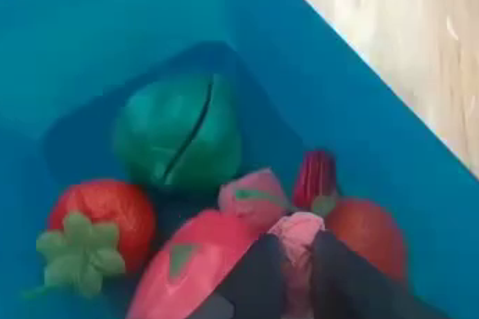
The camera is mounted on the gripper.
**Question:** Compared to 9cm, is the red strawberry at (93,246) wider? Write 1 for yes and 0 for no.
**Answer:** 0

**Question:** 7cm wide hole, the green toy at (177,133) pass or not
Write 1 for yes and 0 for no.
**Answer:** 1

**Question:** What's the distance to the green toy at (177,133) from the camera position, in centimeters? Round it.
**Answer:** 16cm

**Question:** How far does the camera sit from the red strawberry at (93,246), in centimeters? Round it.
**Answer:** 15cm

**Question:** Guess how far the teal tupperware at (164,2) is from the lens. (in centimeters) Round it.
**Answer:** 20cm

